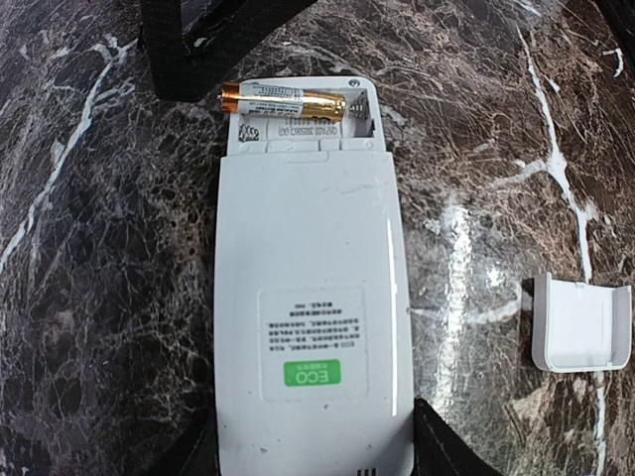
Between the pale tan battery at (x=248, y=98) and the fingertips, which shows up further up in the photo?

In the photo, the pale tan battery at (x=248, y=98) appears further up.

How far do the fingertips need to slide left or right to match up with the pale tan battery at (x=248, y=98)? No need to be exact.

1 inch left, roughly.

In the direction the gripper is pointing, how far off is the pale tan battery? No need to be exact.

2 inches from the fingertips.

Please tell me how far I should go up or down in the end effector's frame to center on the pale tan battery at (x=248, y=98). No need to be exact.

You'd move 3 inches up.

